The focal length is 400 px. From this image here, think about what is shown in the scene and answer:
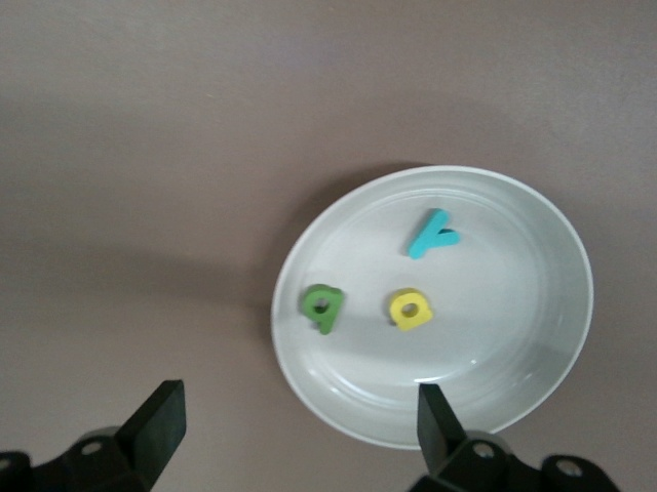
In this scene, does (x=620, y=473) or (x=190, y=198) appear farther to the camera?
(x=620, y=473)

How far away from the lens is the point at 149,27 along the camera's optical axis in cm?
21.3

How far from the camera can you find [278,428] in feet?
0.991

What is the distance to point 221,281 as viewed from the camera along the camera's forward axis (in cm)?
26.2

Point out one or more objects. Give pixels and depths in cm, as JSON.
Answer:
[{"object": "beige plate", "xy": [534, 338], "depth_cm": 26.5}]

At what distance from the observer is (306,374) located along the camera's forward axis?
0.875 feet

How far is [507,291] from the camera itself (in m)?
0.260

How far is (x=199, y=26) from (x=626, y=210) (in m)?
0.279

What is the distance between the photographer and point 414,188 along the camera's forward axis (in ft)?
0.759

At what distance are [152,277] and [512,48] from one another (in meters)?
0.258

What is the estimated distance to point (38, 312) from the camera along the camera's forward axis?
10.56 inches

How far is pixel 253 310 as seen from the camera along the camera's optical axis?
0.269 m

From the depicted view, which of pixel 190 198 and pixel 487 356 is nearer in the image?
pixel 190 198

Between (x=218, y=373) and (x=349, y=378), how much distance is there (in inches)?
3.73

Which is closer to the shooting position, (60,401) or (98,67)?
(98,67)

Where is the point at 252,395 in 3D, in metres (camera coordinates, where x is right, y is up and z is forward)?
(-0.058, -0.109, 0.292)

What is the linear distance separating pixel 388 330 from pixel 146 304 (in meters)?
0.165

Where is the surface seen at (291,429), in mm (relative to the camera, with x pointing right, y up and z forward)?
(-31, -140, 302)
